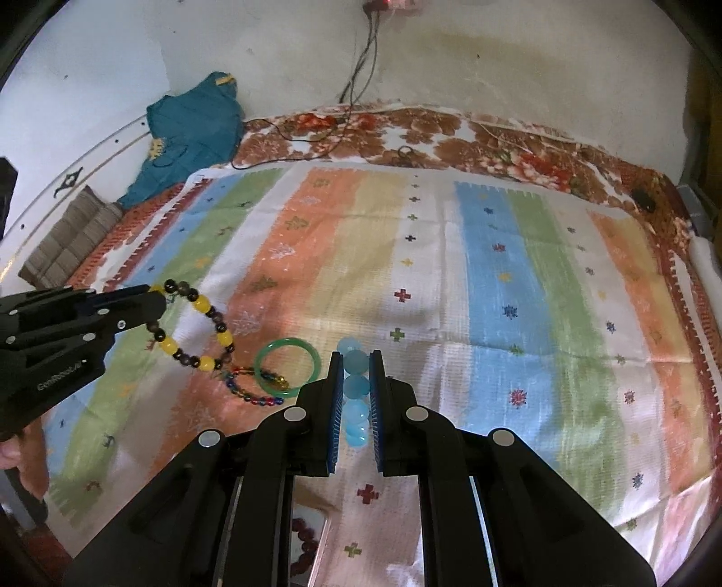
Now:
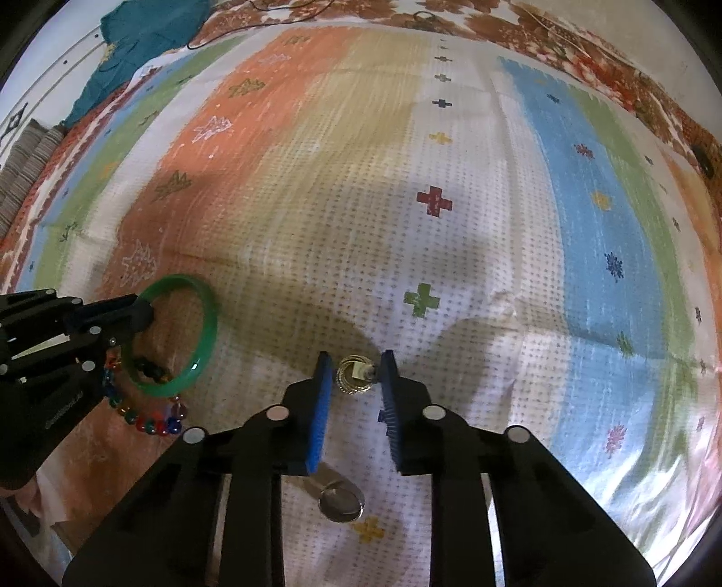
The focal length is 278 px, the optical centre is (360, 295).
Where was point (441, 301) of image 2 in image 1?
[406, 334]
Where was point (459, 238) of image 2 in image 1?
[413, 310]
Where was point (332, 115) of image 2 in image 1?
[351, 250]
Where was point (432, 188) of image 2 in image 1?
[401, 290]
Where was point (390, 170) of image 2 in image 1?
[382, 282]
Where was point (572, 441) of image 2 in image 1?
[482, 394]
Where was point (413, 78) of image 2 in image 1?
[394, 220]
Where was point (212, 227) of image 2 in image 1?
[297, 307]
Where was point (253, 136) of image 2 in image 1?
[310, 260]
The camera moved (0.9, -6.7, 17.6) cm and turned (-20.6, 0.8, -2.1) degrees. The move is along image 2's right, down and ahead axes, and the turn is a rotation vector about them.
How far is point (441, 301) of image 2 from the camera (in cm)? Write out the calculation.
Same point in image 1: (406, 334)
Lens distortion: small
Corrected for the turn = (406, 334) rotated by (20.6, -0.8, 2.1) degrees = (403, 234)
Shift in y = 234 - 301 = -67 px
Pixels from centre = 234 - 295 = -61 px
Depth = (focal length * move down - pixels from centre * move ahead) / shift = (278 * (-6.7) - (-61) * 17.6) / (-67) = (-1862.6 - (-1073.6)) / (-67) = -789 / (-67) = 11.8 cm
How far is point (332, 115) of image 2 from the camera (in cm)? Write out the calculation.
Same point in image 1: (351, 250)
Lens distortion: too large to triangulate
Depth ≈ 17.8 cm
